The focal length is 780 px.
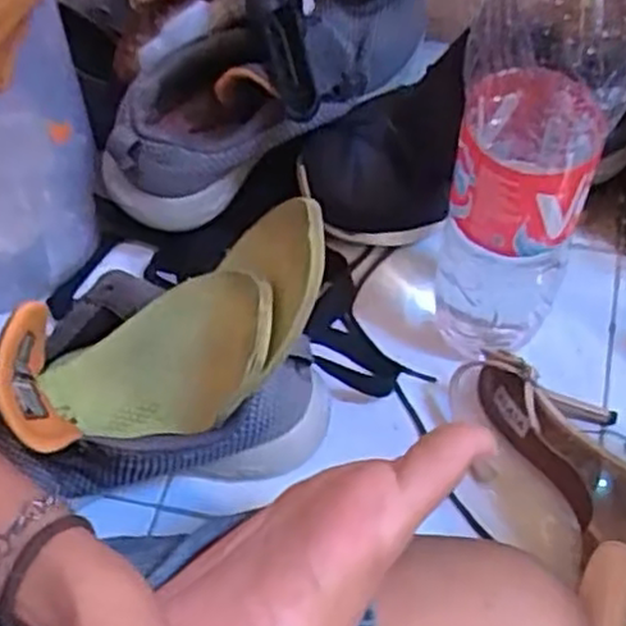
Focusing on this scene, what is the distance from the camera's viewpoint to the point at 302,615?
0.309 meters

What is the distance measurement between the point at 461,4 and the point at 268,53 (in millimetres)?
220

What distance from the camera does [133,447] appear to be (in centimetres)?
46.3

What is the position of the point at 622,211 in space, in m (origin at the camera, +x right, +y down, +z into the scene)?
(0.260, -0.080, 0.668)

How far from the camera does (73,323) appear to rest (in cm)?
53.5

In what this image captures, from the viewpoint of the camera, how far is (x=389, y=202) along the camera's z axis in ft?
1.951

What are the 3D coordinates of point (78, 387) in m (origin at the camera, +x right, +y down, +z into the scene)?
(-0.162, 0.055, 0.550)

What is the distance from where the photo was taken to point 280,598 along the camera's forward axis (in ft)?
1.022

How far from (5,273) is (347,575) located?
432 millimetres

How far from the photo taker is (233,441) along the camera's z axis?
0.484 meters

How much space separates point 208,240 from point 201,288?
0.528 ft

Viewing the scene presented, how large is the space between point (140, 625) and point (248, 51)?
43.8cm

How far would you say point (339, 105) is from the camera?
626 mm

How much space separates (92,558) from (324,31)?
0.500 meters

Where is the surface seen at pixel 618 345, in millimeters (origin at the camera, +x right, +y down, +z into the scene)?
(240, 28, 607)

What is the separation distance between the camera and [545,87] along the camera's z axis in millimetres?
485

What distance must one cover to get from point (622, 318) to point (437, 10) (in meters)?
0.315

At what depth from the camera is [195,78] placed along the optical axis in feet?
2.051
